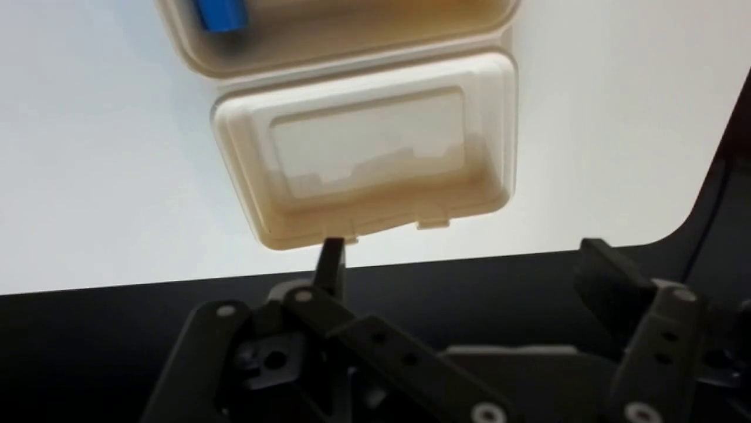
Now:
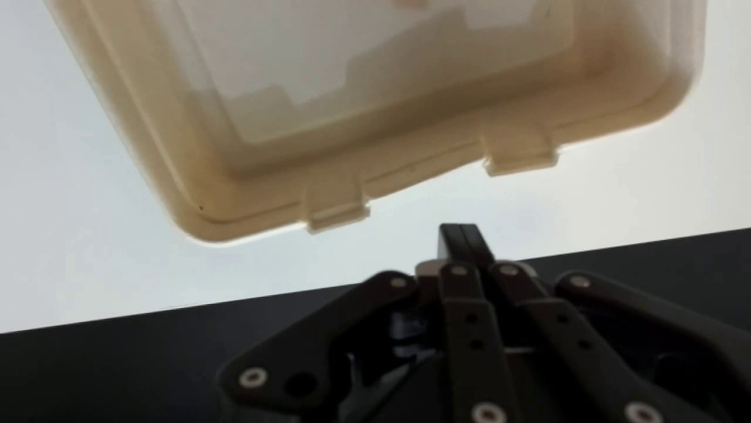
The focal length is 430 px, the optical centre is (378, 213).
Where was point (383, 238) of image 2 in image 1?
[359, 247]
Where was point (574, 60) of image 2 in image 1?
[464, 174]
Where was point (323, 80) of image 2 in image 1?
[339, 172]
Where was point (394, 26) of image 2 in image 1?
[379, 152]
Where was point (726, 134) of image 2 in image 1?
[535, 210]
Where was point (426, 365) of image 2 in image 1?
on the gripper
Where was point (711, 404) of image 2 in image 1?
on the gripper
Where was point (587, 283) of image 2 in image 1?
on the gripper
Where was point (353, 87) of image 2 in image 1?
[354, 176]
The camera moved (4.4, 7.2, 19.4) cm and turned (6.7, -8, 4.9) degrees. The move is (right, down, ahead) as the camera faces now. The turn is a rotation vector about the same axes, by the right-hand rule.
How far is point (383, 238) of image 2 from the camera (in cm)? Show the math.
Same point in image 1: (359, 247)
Lens distortion: small
Corrected for the turn = (359, 247) rotated by (-6.7, 8, -4.9) degrees = (425, 298)
Shift in y = 298 - 238 = 60 px
Pixels from centre = 298 - 213 = 85 px
Depth = (focal length × move down - pixels from centre × move ahead) / shift = (430 × 7.2 - 85 × 19.4) / 60 = (3096 - 1649) / 60 = 1447 / 60 = 24.1 cm
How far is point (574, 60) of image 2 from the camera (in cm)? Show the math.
Same point in image 1: (464, 174)
Lens distortion: small
Corrected for the turn = (464, 174) rotated by (-6.7, 8, -4.9) degrees = (526, 214)
Shift in y = 214 - 60 = 154 px
Pixels from centre = 214 - 213 = 1 px
Depth = (focal length × move down - pixels from centre × move ahead) / shift = (430 × 7.2 - 1 × 19.4) / 154 = (3096 - 19.4) / 154 = 3076.6 / 154 = 20.0 cm
